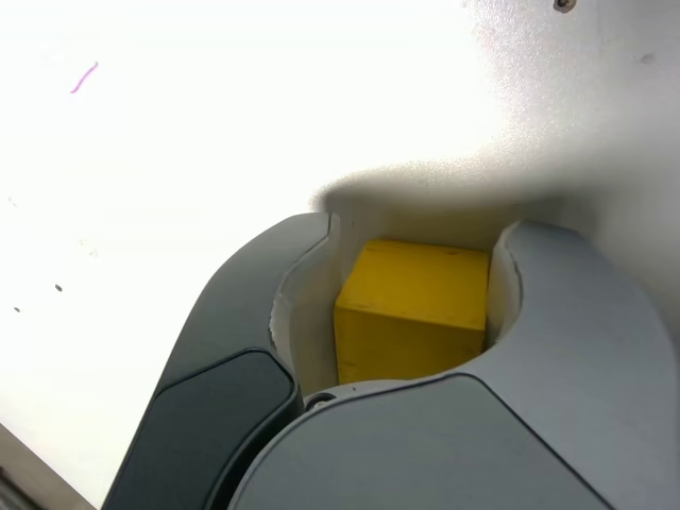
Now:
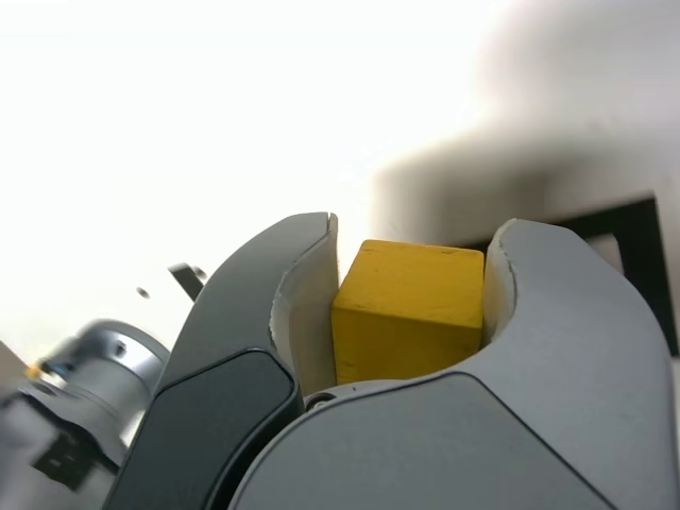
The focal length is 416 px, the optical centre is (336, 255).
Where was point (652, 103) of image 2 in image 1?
out of view
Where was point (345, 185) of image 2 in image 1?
out of view
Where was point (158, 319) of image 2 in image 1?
out of view
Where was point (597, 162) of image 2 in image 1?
out of view
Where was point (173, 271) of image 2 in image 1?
out of view
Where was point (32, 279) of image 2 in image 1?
out of view
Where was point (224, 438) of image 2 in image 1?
on the gripper
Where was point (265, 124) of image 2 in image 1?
out of view
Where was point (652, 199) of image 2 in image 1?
out of view
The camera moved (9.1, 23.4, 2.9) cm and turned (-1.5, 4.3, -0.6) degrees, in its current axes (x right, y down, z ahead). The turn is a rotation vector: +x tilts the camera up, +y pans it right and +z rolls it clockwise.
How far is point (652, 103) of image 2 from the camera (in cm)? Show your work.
Match in image 1: out of view, so can't triangulate
Depth by eye ~ 16.7 cm
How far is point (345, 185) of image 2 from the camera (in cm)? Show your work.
Match in image 1: out of view, so can't triangulate
Depth by eye ~ 22.5 cm
